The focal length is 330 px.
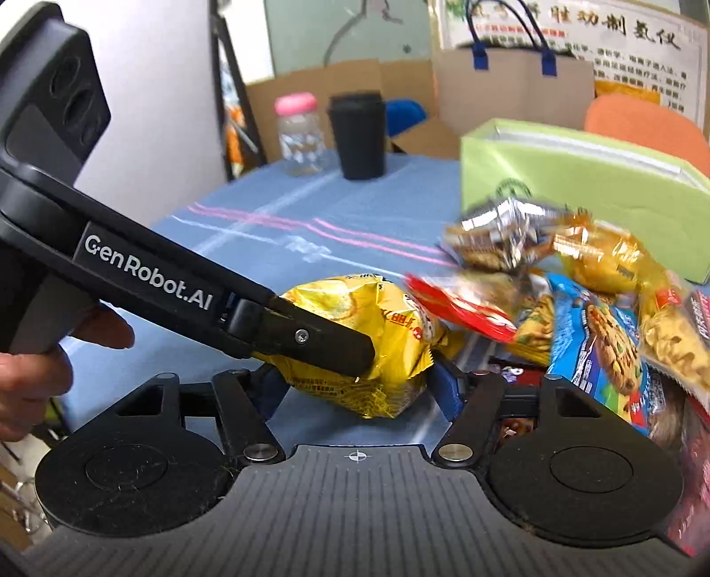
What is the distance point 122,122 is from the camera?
0.488 metres

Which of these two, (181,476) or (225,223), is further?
(225,223)

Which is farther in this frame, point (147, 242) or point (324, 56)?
point (324, 56)

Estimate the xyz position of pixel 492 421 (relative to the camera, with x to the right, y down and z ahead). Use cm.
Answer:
(3.0, 3.3, 6.8)

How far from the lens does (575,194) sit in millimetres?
239

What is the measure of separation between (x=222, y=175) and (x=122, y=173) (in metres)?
0.285

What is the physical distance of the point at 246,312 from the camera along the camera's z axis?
94mm

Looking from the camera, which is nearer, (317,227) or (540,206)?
(540,206)

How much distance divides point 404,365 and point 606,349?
9.4 centimetres

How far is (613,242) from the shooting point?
153 mm

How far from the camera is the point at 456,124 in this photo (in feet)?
2.587

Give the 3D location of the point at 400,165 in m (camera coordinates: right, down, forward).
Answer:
(0.061, -0.182, 0.504)

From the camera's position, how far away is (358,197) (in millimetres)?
407

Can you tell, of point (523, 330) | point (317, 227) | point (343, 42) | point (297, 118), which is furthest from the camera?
point (343, 42)

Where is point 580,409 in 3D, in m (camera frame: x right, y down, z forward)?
(0.057, 0.034, 0.068)

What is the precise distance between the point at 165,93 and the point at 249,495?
2.565 ft

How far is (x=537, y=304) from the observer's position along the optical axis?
0.549 feet

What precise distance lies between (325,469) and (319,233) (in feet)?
0.984

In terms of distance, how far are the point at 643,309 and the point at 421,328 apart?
135mm

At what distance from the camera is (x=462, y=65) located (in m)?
0.699

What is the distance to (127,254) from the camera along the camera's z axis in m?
0.070

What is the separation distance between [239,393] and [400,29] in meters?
1.309

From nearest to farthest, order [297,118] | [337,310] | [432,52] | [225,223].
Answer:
[337,310] → [225,223] → [297,118] → [432,52]
